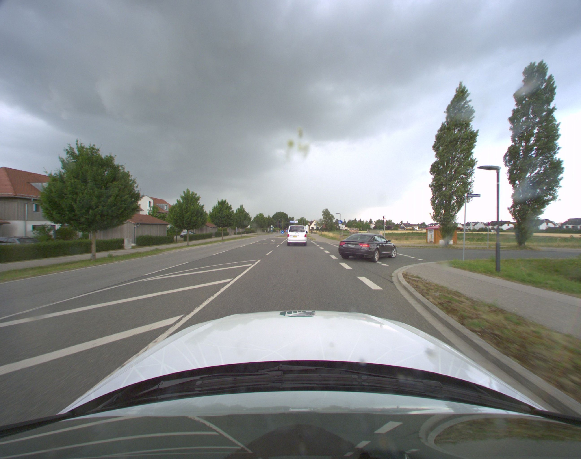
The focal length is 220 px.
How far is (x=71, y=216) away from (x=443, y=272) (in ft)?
64.1

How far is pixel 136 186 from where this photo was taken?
16272mm

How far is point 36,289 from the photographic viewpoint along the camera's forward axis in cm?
592

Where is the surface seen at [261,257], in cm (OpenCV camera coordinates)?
(-181, 158, 1200)

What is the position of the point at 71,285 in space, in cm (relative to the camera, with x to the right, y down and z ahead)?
(-647, 163, 630)

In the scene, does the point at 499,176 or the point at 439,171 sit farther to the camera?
the point at 439,171

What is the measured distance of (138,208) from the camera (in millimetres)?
15427

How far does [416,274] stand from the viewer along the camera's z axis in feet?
24.7

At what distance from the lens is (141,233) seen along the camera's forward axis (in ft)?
91.6

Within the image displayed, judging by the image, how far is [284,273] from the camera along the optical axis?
295 inches

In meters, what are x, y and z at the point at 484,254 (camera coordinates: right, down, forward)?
(13.75, 1.90, 15.71)

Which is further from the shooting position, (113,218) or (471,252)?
(471,252)

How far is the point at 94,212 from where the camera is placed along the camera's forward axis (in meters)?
12.9

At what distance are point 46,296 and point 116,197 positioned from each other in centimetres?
1070

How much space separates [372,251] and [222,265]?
22.3 ft

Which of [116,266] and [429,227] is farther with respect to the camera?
[429,227]

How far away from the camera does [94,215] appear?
523 inches

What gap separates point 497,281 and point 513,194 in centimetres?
2064

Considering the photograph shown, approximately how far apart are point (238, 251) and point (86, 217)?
8945 millimetres

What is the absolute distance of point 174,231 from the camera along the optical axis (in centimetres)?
5667

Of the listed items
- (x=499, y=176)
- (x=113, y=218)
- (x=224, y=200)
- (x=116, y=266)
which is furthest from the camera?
(x=224, y=200)

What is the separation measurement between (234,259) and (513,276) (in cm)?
1127

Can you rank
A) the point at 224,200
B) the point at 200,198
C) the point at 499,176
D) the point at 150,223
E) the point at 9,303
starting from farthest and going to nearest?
the point at 224,200, the point at 150,223, the point at 200,198, the point at 499,176, the point at 9,303
